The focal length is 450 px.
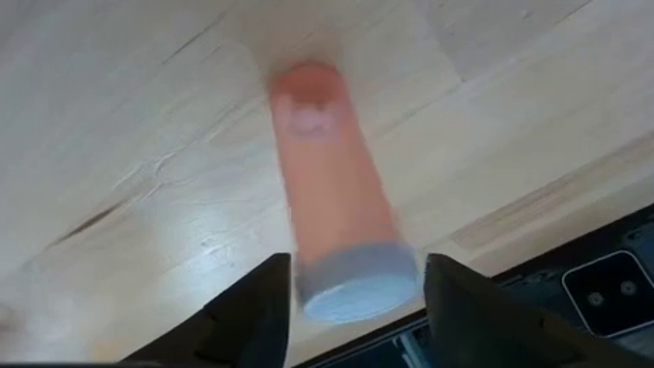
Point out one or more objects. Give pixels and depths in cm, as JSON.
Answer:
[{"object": "cap", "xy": [353, 286], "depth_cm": 8.9}]

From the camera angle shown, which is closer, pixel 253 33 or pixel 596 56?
pixel 253 33

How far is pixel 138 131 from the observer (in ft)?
0.390

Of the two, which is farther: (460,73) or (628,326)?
(628,326)

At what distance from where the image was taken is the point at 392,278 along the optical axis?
3.57 inches

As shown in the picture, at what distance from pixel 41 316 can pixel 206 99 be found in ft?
0.459

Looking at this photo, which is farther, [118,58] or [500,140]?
[500,140]

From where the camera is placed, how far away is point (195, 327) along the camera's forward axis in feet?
0.216

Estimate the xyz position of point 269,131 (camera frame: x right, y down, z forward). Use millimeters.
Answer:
(-17, -16, 131)

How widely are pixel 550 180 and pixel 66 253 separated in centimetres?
20.0

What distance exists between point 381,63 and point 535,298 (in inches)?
9.15

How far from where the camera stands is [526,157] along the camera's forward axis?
18.0 cm

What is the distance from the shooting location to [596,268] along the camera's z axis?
268 millimetres

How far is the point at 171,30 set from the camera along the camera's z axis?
9.9 cm

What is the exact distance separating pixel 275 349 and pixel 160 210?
3.31 inches

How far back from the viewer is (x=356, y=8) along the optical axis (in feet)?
0.348

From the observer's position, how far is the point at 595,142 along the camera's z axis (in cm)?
18.5

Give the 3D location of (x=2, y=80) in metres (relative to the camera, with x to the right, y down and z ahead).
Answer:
(-0.073, -0.023, 0.097)
